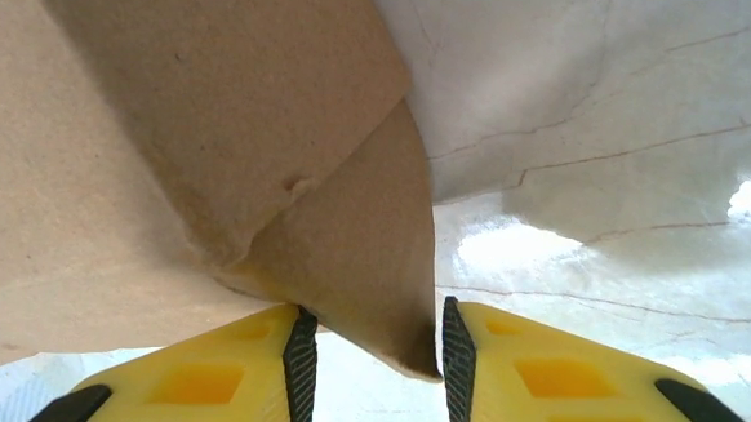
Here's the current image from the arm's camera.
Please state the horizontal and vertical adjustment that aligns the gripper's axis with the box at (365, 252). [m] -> 0.003 metres left, 0.017 metres up
